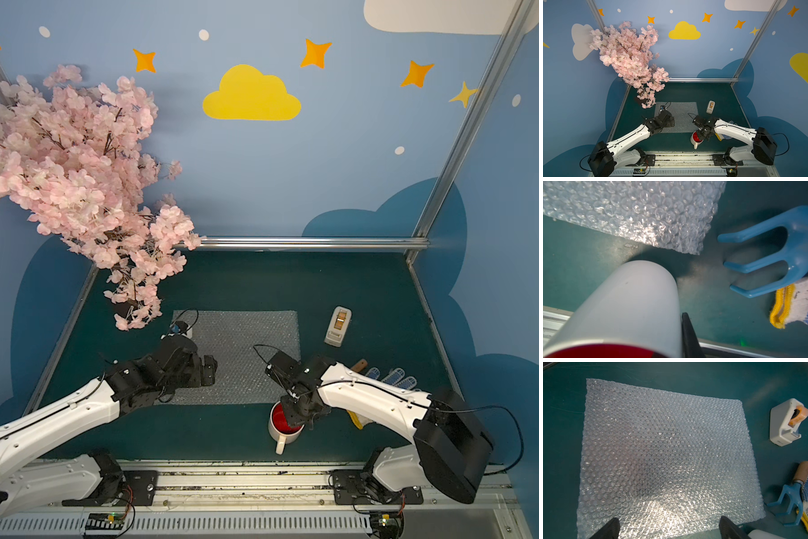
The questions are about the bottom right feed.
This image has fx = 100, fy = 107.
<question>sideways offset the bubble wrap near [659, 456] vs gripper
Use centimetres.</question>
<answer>left by 2.1cm</answer>
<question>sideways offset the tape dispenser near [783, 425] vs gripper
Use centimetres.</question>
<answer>right by 30.7cm</answer>
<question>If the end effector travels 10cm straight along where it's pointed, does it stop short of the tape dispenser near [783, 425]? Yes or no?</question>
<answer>yes</answer>
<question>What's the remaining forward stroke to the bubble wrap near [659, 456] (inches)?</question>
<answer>4.9in</answer>
